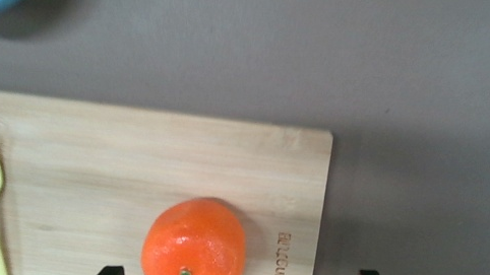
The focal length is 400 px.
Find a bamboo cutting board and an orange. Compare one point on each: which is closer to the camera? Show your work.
Bamboo cutting board: at (95, 170), depth ~ 31.4 cm
Orange: at (194, 245), depth ~ 26.4 cm
Depths: 26.4 < 31.4
Closer: orange
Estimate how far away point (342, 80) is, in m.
0.31
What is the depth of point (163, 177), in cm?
31.2
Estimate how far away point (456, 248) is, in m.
0.33
